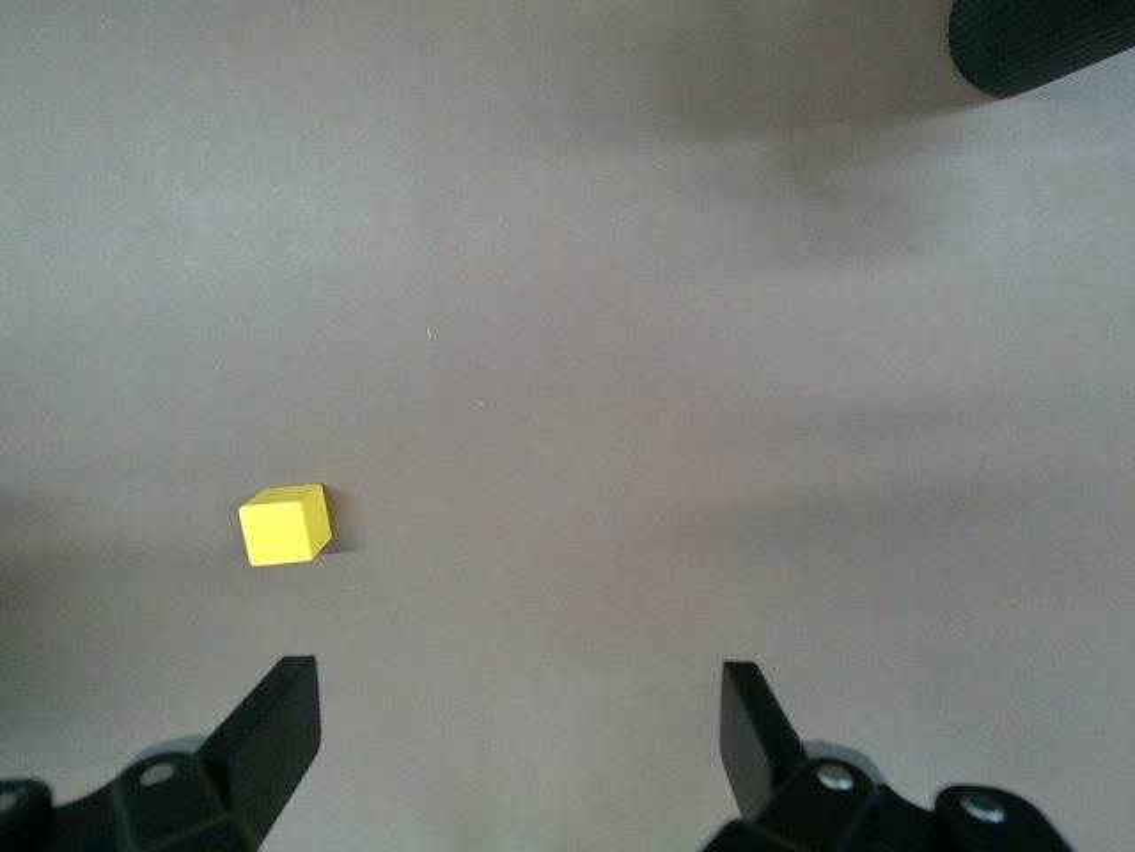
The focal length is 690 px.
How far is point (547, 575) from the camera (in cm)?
58.2
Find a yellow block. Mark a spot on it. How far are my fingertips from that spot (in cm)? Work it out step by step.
Where the fingertips would meet: at (526, 678), depth: about 16.4 cm
Yellow block: at (286, 524), depth: about 51.7 cm
Ahead = object depth - fingertip depth = 51.7 - 16.4 = 35.3 cm
Right of the fingertips: about -20.5 cm
Down from the fingertips: about 1.3 cm
Total distance = sqrt(ahead^2 + right^2 + down^2) = sqrt(35.3^2 + (-20.5)^2 + 1.3^2) = 40.8 cm
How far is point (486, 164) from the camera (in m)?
0.515
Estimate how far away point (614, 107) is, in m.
0.507
